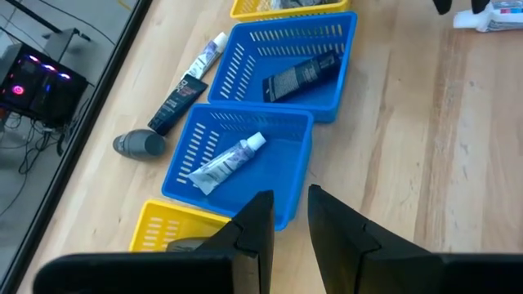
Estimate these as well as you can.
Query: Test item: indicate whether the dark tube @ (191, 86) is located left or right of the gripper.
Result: The dark tube @ (191, 86)? left.
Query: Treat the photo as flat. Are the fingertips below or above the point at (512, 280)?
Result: In the photo, the fingertips are above the point at (512, 280).
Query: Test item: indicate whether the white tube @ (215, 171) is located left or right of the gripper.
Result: The white tube @ (215, 171)? left.
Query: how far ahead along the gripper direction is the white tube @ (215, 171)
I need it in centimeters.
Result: Still 18.8 centimeters.
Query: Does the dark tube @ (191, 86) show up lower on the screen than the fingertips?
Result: No.
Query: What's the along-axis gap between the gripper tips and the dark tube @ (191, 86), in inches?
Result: About 12.4 inches.
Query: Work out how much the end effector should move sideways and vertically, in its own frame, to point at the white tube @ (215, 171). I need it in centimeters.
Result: Go 6.8 centimeters left and 7.6 centimeters down.
